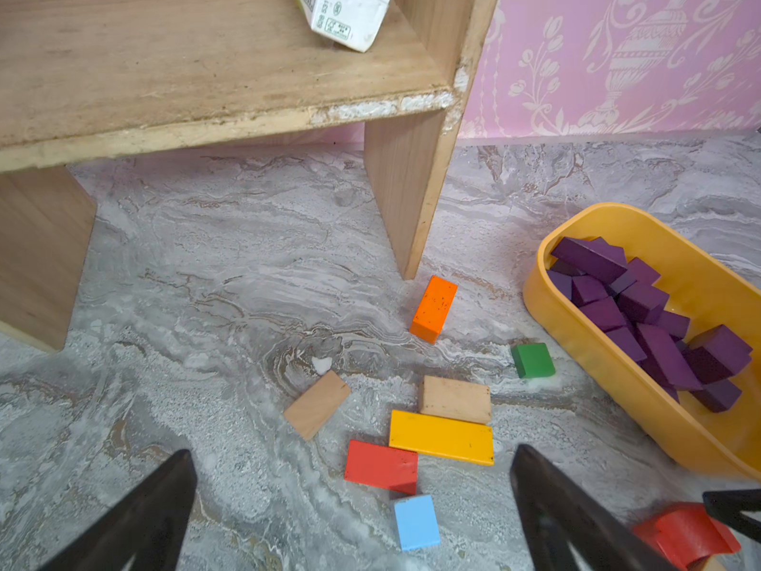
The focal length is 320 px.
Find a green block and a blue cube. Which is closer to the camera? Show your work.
Green block: pixel (532, 354), depth: about 32.2 cm
Blue cube: pixel (417, 524), depth: about 24.1 cm
Depths: 24.1 < 32.2
Closer: blue cube
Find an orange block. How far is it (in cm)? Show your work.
Pixel: (436, 302)
Edges: (421, 338), (446, 280)
Size in pixels = sqrt((446 - 421)^2 + (338 - 280)^2) = 63 px
Physical size: about 6.3 cm
Depth = focal length * physical size / size in pixels = 320 * 6.3 / 63 = 32.0 cm
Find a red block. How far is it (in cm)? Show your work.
Pixel: (379, 466)
Edges: (347, 460), (417, 474)
Size in pixels = sqrt((417 - 347)^2 + (474 - 460)^2) = 71 px
Physical size: about 6.0 cm
Depth = focal length * physical size / size in pixels = 320 * 6.0 / 71 = 27.0 cm
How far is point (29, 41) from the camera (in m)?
0.224
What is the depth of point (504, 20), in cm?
40.3
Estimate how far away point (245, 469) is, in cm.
28.4
